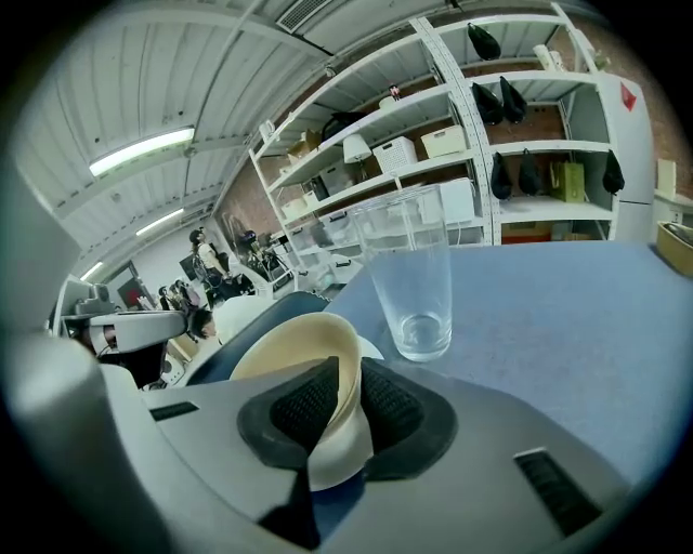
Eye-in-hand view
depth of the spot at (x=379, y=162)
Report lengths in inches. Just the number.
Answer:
42.3
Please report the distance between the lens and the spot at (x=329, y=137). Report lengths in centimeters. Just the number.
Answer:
104.3
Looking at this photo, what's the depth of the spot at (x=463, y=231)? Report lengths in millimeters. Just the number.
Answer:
961
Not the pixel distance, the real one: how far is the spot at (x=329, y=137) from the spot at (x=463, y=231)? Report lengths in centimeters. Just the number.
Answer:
122.3
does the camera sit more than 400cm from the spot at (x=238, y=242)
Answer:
No.
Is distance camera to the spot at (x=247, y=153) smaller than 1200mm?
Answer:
No.
